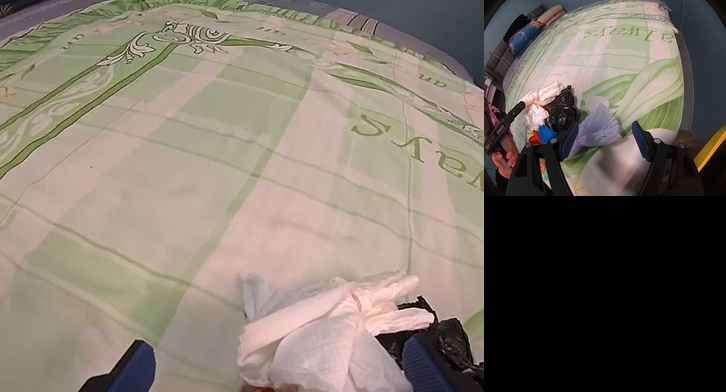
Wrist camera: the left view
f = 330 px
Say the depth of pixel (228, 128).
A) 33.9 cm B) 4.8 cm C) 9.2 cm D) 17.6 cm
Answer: A)
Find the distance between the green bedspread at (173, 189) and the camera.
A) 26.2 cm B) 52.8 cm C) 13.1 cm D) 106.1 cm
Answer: A)
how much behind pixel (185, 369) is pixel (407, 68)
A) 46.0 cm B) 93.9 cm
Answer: A)
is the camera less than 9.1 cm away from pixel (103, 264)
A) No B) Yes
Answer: A)
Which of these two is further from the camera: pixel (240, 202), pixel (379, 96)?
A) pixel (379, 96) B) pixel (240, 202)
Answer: A)
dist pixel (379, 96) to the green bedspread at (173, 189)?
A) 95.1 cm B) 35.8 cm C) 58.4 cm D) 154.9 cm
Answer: B)
